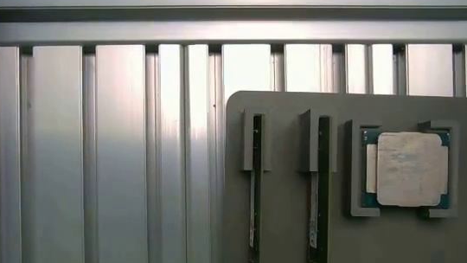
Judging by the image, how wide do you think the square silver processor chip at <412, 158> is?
4.3cm
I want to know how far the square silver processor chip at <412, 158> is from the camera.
19.7cm
